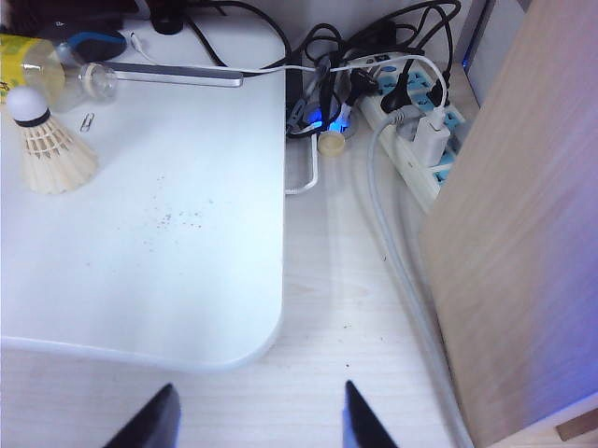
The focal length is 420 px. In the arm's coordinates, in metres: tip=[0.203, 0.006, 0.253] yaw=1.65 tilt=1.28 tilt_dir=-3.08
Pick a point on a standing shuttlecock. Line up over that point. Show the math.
Standing shuttlecock: at (46, 144)
Spot straight below the gripper: below the picture
Error right in the picture ≈ -0.188 m
Error up in the picture ≈ 0.225 m
Picture right, in the arm's axes = (cos(yaw), sin(yaw)) = (cos(1.65), sin(1.65)) = (-0.079, 0.997)
Picture up, in the arm's axes = (-sin(yaw), cos(yaw)) = (-0.997, -0.079)
Move = error right · picture right + error up · picture up = -0.188 · (-0.079, 0.997) + 0.225 · (-0.997, -0.079) = (-0.209, -0.205) m
New position = tip + move = (0.203, 0.006) + (-0.209, -0.205) = (-0.006, -0.199) m
Distance to move = √((-0.209)² + (-0.205)²) = 0.293 m
Lined up before the move (within 0.02 m)? 0.293 ≥ 0.02, so no
